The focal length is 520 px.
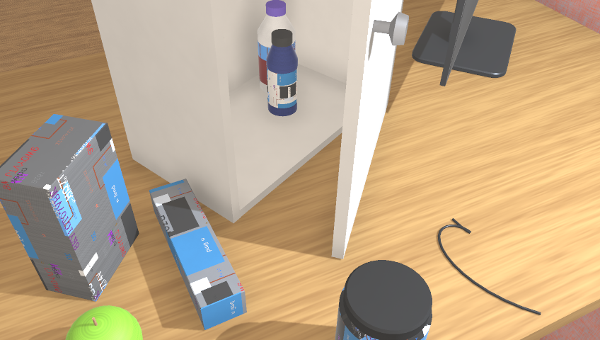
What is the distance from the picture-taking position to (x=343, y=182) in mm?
527

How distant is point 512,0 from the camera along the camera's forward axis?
1.163 m

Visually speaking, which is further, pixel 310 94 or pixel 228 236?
pixel 310 94

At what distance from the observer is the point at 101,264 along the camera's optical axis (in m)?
0.558

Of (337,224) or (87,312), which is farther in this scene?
(337,224)

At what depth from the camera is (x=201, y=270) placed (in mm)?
546

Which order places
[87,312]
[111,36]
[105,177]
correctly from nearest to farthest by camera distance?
1. [87,312]
2. [105,177]
3. [111,36]

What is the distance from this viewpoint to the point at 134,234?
0.622 meters

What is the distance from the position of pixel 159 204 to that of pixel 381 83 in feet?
1.011

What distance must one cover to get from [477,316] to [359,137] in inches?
9.12

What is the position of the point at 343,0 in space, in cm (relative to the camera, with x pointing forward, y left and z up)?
(78.6, -6.6, 25.6)

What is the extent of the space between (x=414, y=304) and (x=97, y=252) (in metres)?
0.331

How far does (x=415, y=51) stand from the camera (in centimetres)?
96.3

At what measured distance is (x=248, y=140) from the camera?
75.4 centimetres

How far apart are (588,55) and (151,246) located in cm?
86.3

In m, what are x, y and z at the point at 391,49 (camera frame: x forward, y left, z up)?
(0.697, -0.123, 0.161)

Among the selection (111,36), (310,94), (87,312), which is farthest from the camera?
(310,94)

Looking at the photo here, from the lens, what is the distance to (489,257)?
24.19 inches

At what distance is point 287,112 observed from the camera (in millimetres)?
796

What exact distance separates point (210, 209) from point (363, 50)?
1.076 ft

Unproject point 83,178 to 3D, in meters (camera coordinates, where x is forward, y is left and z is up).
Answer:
(0.498, 0.208, -0.008)

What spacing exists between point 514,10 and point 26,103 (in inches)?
38.55
